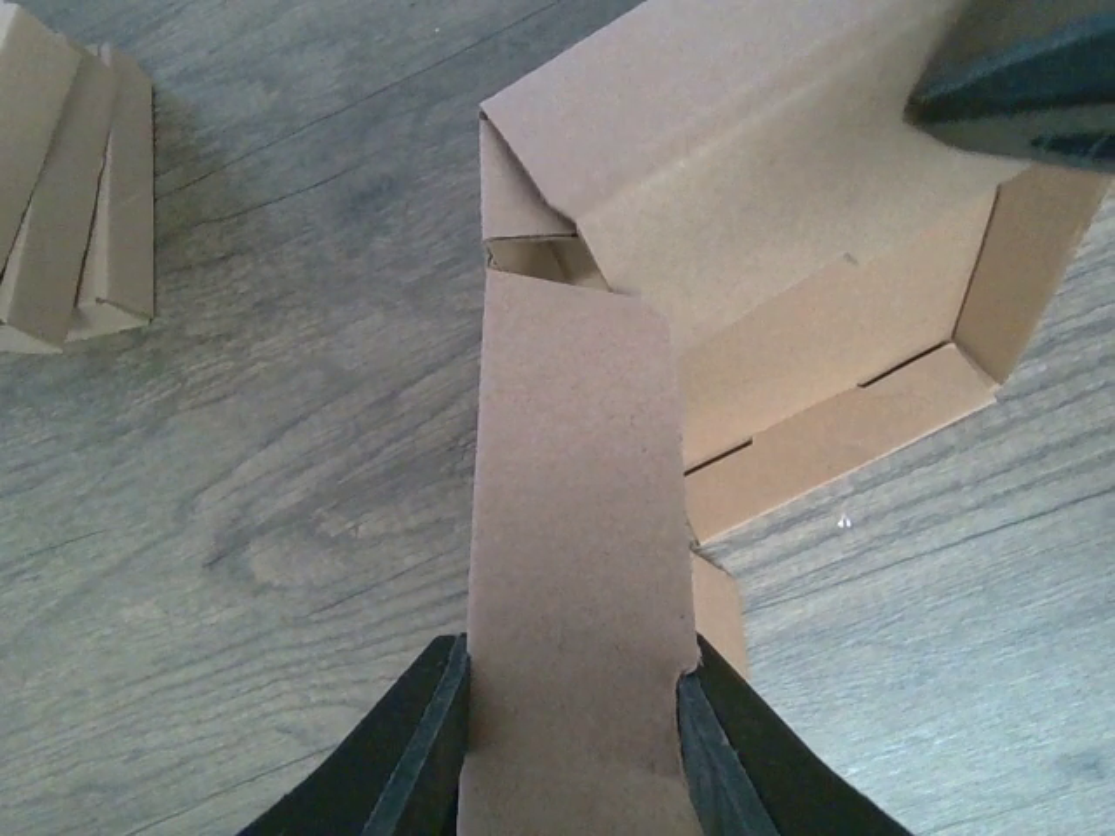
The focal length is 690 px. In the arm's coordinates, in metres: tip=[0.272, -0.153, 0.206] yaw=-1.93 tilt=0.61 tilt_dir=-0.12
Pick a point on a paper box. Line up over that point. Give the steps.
Paper box: pixel (715, 164)
Where the gripper would land: (568, 672)
Offset right in the image ≈ 0.023 m
Offset up in the image ≈ 0.072 m
Image right, in the arm's axes = (cos(yaw), sin(yaw)) = (cos(-1.93), sin(-1.93)) = (-0.352, -0.936)
Image up, in the arm's axes = (-sin(yaw), cos(yaw)) = (0.936, -0.352)
Move = offset right * image right + offset up * image up = 0.023 * (-0.352, -0.936) + 0.072 * (0.936, -0.352) = (0.059, -0.047) m
New position = tip + move = (0.272, -0.153) + (0.059, -0.047) = (0.331, -0.200) m
Length of the move = sqrt(0.059^2 + (-0.047)^2) = 0.075 m
Lined up to begin with (within 0.02 m)? 0.075 >= 0.02, so no
